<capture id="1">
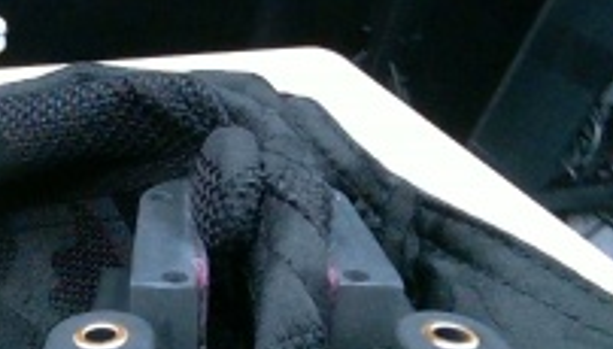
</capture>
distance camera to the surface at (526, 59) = 1.27 metres
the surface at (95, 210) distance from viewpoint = 0.11 metres
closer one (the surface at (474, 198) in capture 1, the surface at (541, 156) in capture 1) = the surface at (474, 198) in capture 1
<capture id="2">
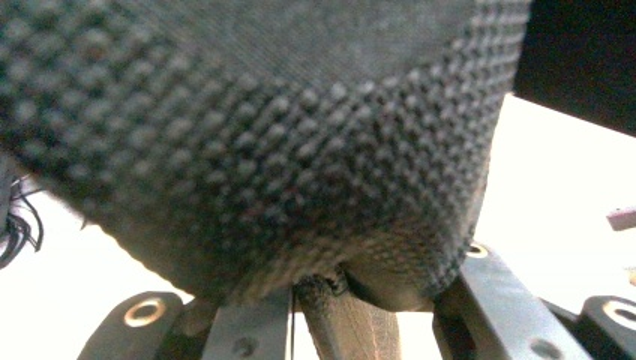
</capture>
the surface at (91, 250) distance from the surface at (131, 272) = 0.05 metres
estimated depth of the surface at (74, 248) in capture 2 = 0.35 metres
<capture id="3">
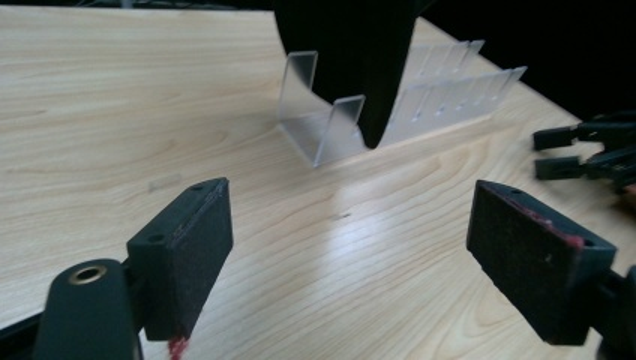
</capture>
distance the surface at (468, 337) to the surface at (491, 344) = 0.02 metres
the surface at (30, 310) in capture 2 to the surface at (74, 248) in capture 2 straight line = 0.08 metres
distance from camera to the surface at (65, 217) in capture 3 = 0.21 metres
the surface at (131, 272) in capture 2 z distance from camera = 0.35 metres
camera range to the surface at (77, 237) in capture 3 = 0.20 metres
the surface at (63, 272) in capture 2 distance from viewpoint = 0.32 metres
